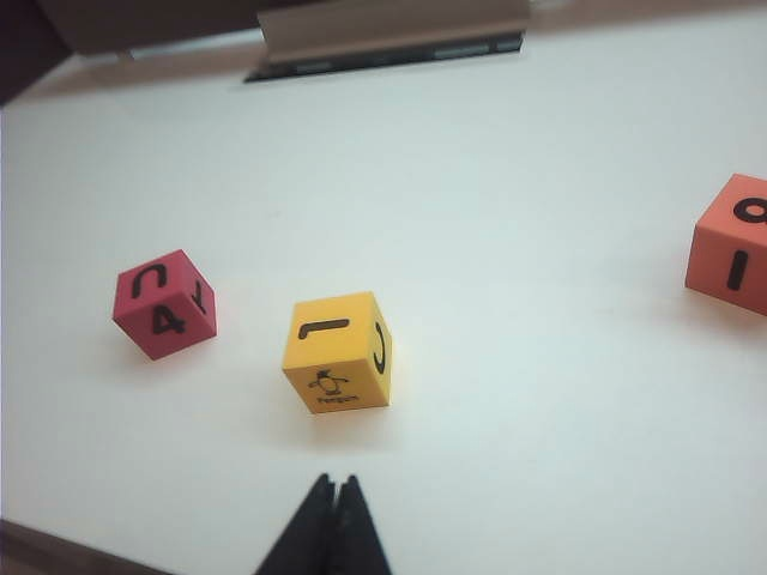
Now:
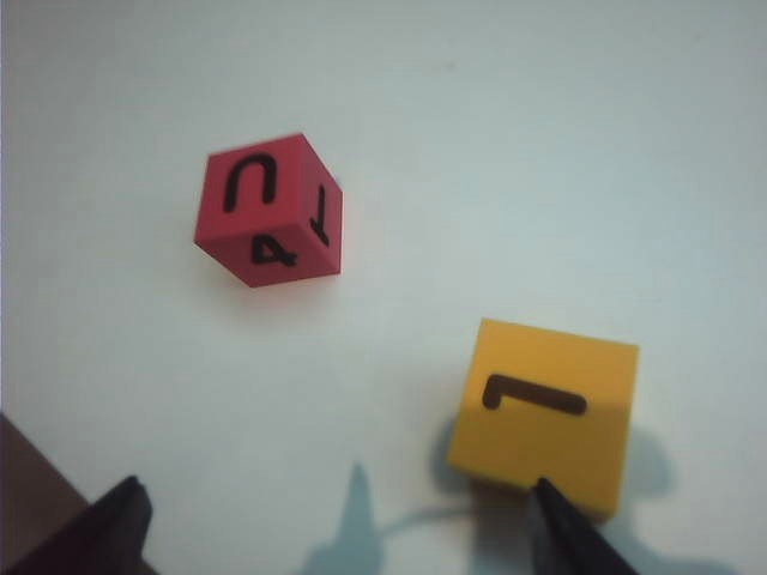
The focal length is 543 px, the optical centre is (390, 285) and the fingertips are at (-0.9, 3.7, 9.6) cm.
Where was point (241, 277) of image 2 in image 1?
[146, 351]
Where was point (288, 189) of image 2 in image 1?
[175, 276]
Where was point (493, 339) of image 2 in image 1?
[301, 310]
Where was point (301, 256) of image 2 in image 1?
[187, 323]
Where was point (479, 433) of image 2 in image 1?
[298, 350]
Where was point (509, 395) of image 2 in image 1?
[311, 330]
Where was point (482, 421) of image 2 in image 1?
[298, 345]
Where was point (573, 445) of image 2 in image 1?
[344, 339]
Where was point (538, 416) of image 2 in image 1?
[326, 334]
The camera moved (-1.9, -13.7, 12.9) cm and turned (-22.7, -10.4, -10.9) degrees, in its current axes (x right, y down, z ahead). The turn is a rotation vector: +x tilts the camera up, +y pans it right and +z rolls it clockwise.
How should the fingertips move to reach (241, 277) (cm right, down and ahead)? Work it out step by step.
Same point in image 1: (146, 351)
Lens distortion: small
Corrected for the turn = (146, 351) rotated by (22.7, 10.4, 10.9) degrees = (262, 97)
Shift in y = 97 - 277 = -180 px
Pixels from centre = 97 - 285 = -188 px
Depth = (focal length × move down - pixels from centre × move ahead) / shift = (543 × (-13.7) - (-188) × 12.9) / (-180) = (-7439.1 - (-2425.2)) / (-180) = -5013.9 / (-180) = 27.9 cm
Right of the camera = (x - centre x) × depth / focal length = (241 - 390) × 27.9 / 543 = -7.7 cm
Down from the camera = (y - centre y) × depth / focal length = (277 - 285) × 27.9 / 543 = -0.4 cm
From the fingertips = (right, down, depth) - fingertips = (-7.7, -0.4, 27.9) - (-0.9, 3.7, 9.6) = (-6.8, -4.1, 18.3) cm
If I closed now, would that point be between the fingertips? no
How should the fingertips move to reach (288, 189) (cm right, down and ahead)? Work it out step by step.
Same point in image 1: (175, 276)
Lens distortion: small
Corrected for the turn = (175, 276) rotated by (22.7, 10.4, 10.9) degrees = (294, 20)
Shift in y = 20 - 189 = -169 px
Pixels from centre = 20 - 285 = -265 px
Depth = (focal length × move down - pixels from centre × move ahead) / shift = (543 × (-13.7) - (-265) × 12.9) / (-169) = (-7439.1 - (-3418.5)) / (-169) = -4020.6 / (-169) = 23.8 cm
Right of the camera = (x - centre x) × depth / focal length = (288 - 390) × 23.8 / 543 = -4.5 cm
Down from the camera = (y - centre y) × depth / focal length = (189 - 285) × 23.8 / 543 = -4.2 cm
From the fingertips = (right, down, depth) - fingertips = (-4.5, -4.2, 23.8) - (-0.9, 3.7, 9.6) = (-3.6, -7.9, 14.2) cm
If I closed now, would that point be between the fingertips? no
